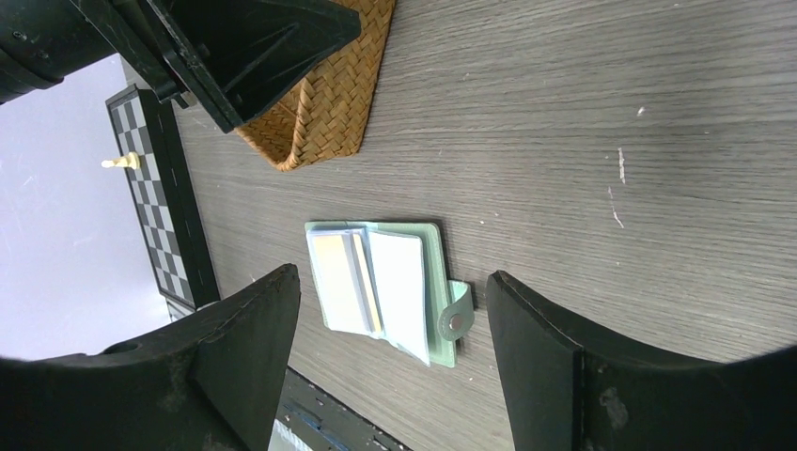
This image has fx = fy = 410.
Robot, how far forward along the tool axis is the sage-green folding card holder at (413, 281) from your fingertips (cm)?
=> Approx. 7.1 centimeters.
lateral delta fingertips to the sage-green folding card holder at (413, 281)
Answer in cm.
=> Right 1.1 centimeters.
